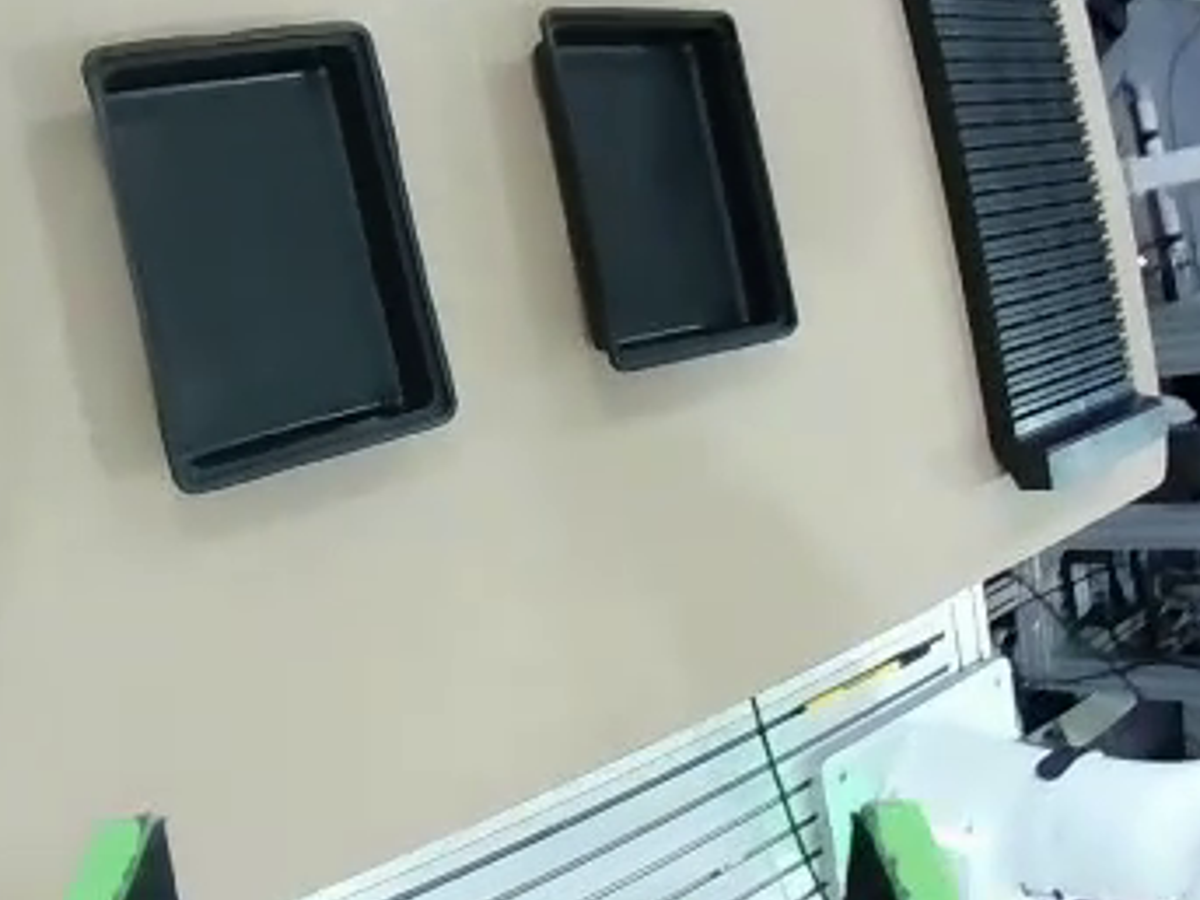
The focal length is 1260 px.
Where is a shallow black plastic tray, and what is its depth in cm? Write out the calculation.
Location: (288, 327)
Edge pixels: (224, 36), (318, 460)
Size in pixels = √((318 - 224)² + (460 - 36)²) = 434 px
Physical size ≈ 19.1 cm
Depth = focal length · physical size / size in pixels = 1260 · 19.1 / 434 = 55.5 cm
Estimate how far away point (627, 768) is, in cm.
83.4
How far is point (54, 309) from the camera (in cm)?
50.5
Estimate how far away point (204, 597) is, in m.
0.538
